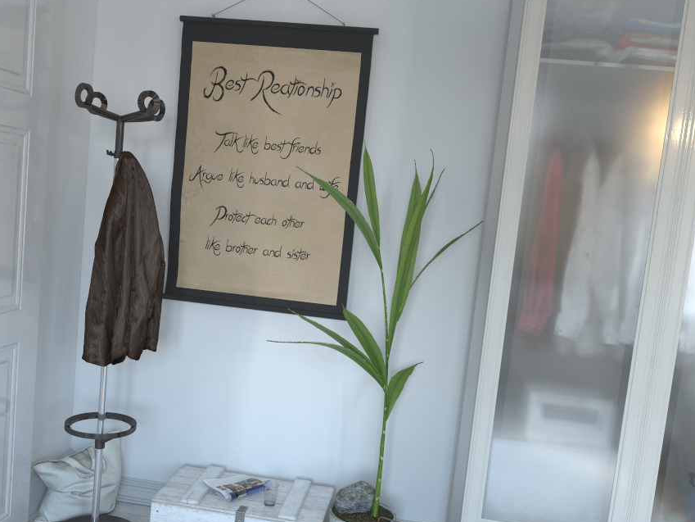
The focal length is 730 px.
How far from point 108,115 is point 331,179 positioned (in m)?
0.87

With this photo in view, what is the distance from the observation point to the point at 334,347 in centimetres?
238

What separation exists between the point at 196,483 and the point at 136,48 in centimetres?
175

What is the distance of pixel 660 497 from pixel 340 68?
2829mm

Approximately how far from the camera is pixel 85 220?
303cm

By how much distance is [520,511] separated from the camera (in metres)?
4.11

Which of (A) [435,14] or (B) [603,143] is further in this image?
(B) [603,143]

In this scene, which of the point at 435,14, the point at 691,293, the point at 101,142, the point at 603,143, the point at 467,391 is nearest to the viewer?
the point at 467,391

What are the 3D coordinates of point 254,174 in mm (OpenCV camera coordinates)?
(-373, -346, 2897)

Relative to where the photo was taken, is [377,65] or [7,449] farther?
[377,65]

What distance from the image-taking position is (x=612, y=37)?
471 centimetres

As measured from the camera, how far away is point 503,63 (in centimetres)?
262

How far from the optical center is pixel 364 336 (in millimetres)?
2366

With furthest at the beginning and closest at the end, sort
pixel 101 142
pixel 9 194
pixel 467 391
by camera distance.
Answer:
pixel 101 142 > pixel 467 391 > pixel 9 194

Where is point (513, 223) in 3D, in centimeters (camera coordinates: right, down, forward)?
(48, -11, 210)

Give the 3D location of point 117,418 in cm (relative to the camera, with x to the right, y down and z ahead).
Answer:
(-87, 60, 272)

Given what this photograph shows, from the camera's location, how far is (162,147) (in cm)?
297

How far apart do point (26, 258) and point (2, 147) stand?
399 millimetres

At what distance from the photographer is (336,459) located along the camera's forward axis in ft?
9.75

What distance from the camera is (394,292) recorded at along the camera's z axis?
8.21ft

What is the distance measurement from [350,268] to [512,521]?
2318 millimetres

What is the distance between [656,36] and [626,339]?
6.11ft

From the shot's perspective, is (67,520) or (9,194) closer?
(9,194)
